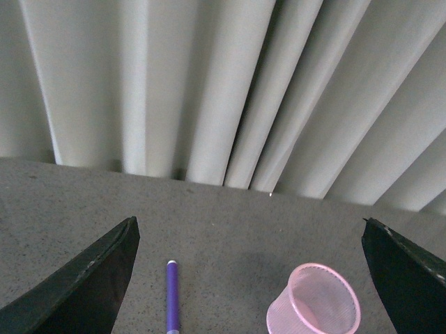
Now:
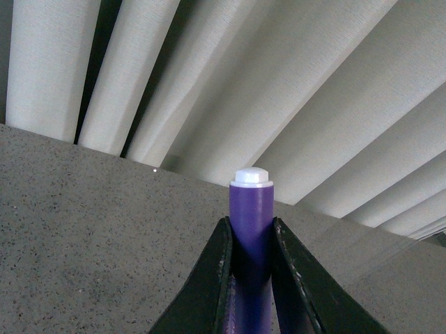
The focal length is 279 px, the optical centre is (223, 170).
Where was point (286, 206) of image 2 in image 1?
[366, 206]
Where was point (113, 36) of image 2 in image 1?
[247, 127]
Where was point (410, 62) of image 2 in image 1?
[438, 98]
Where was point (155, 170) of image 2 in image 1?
[270, 194]
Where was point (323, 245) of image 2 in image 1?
[402, 233]
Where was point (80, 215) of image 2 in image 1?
[241, 223]
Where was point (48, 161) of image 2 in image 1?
[216, 196]
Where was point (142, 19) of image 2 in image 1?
[263, 118]
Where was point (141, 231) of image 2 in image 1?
[273, 230]
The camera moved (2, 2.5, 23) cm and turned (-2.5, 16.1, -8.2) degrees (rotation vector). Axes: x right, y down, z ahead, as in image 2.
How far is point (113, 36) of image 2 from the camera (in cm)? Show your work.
In image 1: (247, 127)
Lens distortion: small
Corrected for the turn = (247, 127) rotated by (2.5, -16.1, 8.2) degrees = (175, 112)
Shift in y = 112 - 36 = 76 px
Pixels from centre = 112 - 170 = -58 px
Depth = (focal length * move down - pixels from centre * move ahead) / shift = (279 * 2.5 - (-58) * 23) / 76 = (697.5 - (-1334)) / 76 = 2031.5 / 76 = 26.7 cm
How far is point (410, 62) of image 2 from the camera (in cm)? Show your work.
In image 1: (438, 98)
Lens distortion: small
Corrected for the turn = (438, 98) rotated by (2.5, -16.1, 8.2) degrees = (342, 119)
Shift in x = 342 - 410 = -68 px
Pixels from centre = 342 - 223 = 119 px
Depth = (focal length * move right - pixels from centre * move ahead) / shift = (279 * 2 - 119 * 23) / (-68) = (558 - 2737) / (-68) = -2179 / (-68) = 32.0 cm
